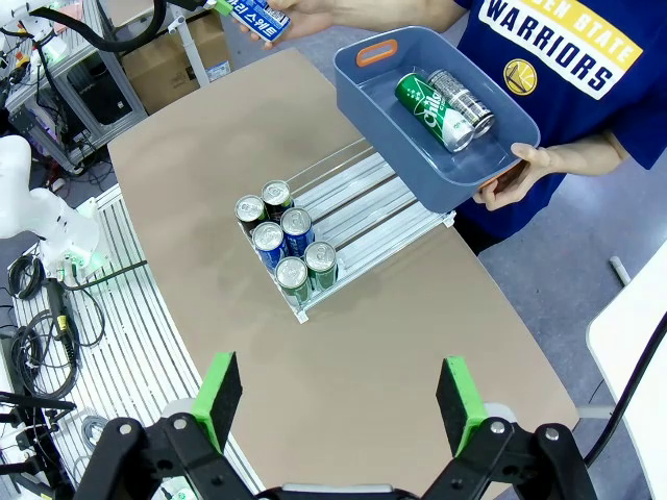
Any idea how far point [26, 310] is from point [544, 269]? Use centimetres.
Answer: Around 214.4 cm, point to point.
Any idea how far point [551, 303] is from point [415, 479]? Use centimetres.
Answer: Around 139.0 cm, point to point.
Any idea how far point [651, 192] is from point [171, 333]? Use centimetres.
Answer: Around 276.9 cm, point to point.
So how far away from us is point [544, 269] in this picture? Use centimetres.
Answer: Roughly 167.7 cm.
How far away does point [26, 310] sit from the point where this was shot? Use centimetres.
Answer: Maybe 84.2 cm.
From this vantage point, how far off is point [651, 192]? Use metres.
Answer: About 1.814 m.
